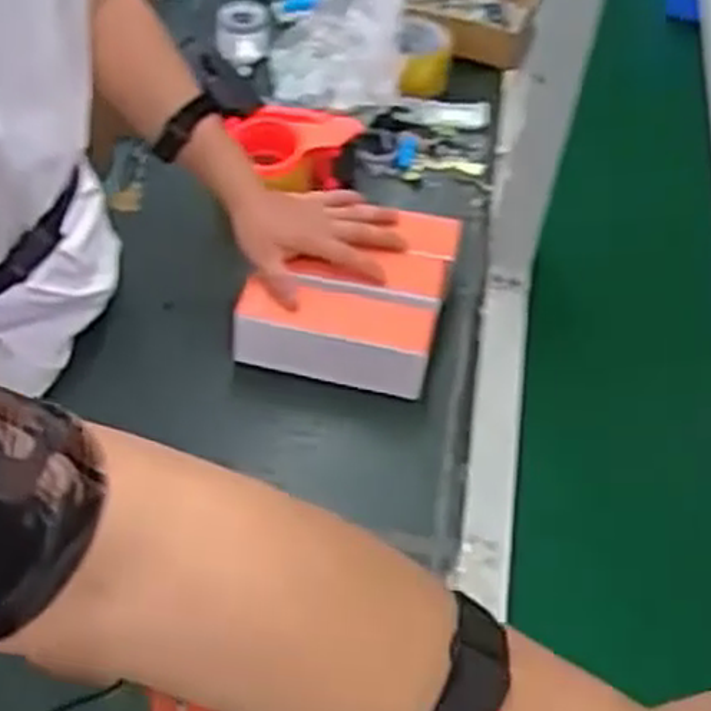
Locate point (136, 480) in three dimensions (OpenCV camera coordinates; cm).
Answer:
(-8.0, 4.6, 37.4)

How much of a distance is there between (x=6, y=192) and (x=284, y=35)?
2.044 feet

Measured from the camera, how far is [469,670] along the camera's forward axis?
0.397 m

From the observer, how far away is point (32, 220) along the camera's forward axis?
0.837 m

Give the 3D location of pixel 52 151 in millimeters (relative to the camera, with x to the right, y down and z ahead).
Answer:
(-243, -163, 825)

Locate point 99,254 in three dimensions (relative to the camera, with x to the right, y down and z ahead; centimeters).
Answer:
(-23.7, -9.3, 95.0)

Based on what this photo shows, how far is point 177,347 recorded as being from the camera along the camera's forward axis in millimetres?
1062

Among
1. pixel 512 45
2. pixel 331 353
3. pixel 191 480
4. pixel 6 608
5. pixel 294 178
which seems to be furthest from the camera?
pixel 512 45

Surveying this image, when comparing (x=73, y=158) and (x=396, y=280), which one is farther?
(x=396, y=280)

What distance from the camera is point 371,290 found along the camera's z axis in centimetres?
97.4

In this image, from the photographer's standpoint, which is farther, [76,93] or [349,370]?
[349,370]

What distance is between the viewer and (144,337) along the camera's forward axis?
1059 mm

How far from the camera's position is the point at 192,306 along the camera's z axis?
1059 millimetres

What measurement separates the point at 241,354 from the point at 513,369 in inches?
12.38

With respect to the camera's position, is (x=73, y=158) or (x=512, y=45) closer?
(x=73, y=158)

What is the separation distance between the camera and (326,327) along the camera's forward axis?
952mm

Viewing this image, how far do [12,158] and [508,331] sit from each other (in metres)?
0.568

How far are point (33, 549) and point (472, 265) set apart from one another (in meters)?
0.777

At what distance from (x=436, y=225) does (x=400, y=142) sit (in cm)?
21.9

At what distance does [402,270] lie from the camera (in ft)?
3.249

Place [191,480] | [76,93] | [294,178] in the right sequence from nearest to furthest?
1. [191,480]
2. [76,93]
3. [294,178]

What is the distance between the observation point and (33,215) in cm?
83.6

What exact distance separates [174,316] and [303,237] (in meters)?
0.171
